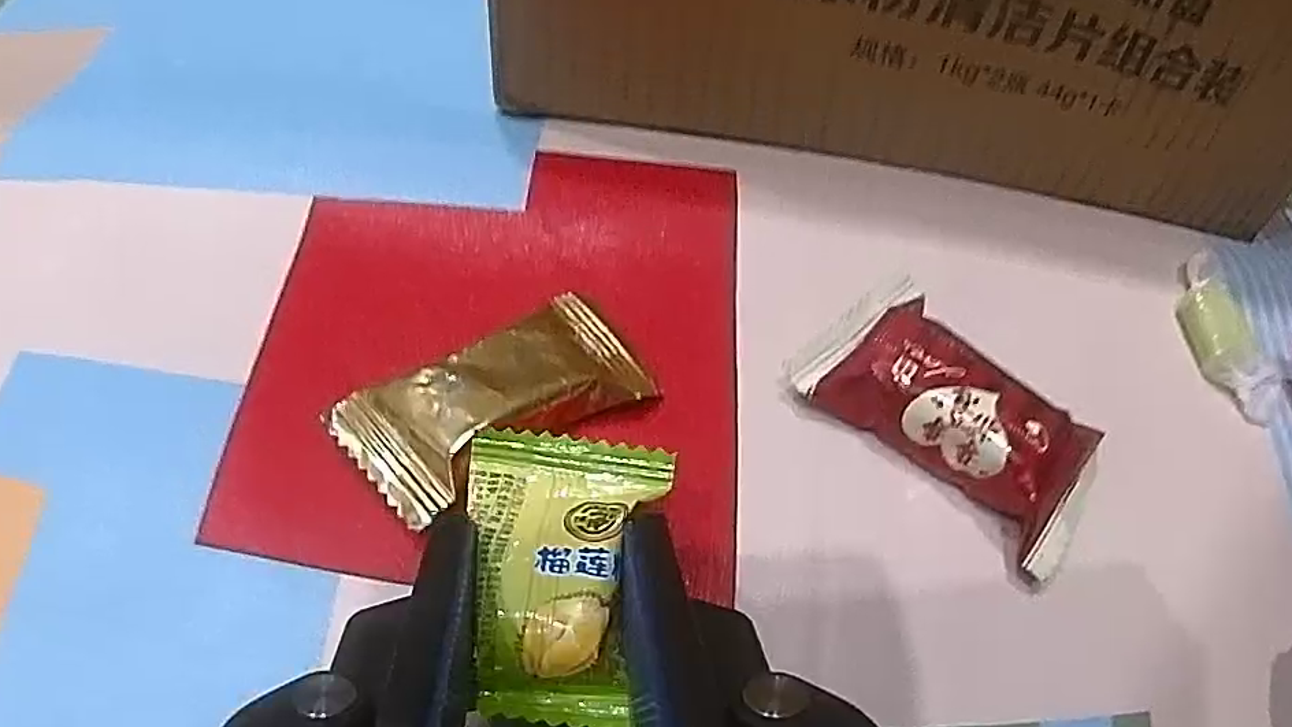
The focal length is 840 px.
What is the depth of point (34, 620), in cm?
13.0
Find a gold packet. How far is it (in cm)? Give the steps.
Pixel: (553, 366)
Endpoints: (366, 473), (615, 332)
Apparent size = √((615 − 366)² + (473 − 332)²) = 286 px
True size ≈ 5.6 cm
Depth = focal length × true size ÷ apparent size = 840 × 5.6 ÷ 286 = 16.4 cm
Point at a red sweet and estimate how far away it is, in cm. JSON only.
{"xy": [887, 373], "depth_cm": 14.7}
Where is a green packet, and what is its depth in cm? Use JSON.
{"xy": [545, 496], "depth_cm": 12.1}
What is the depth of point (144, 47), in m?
0.236
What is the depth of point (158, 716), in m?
0.122
